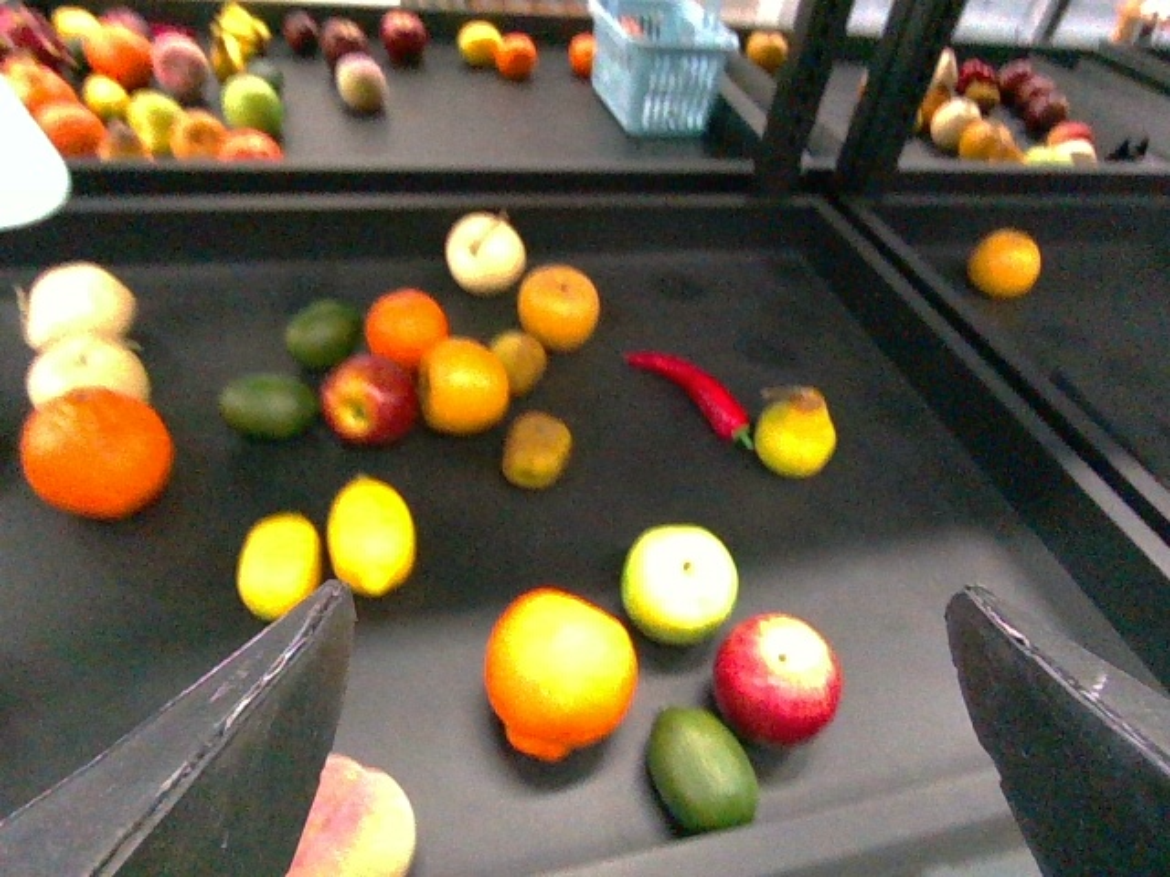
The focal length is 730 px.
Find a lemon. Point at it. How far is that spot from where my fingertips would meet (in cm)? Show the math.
Where the fingertips would meet: at (642, 610), depth ≈ 10.0 cm
Lemon: at (372, 534), depth ≈ 52.2 cm
Forward = object depth - fingertip depth = 52.2 - 10.0 = 42.2 cm
Right of the fingertips ≈ -16.1 cm
Down from the fingertips ≈ 4.0 cm
Distance = √(forward² + right² + down²) = √(42.2² + (-16.1)² + 4.0²) = 45.3 cm
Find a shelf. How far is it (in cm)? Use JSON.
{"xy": [914, 494], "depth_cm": 69.1}
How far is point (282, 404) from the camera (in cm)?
62.9
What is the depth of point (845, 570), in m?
0.61
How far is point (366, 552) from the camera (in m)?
0.52
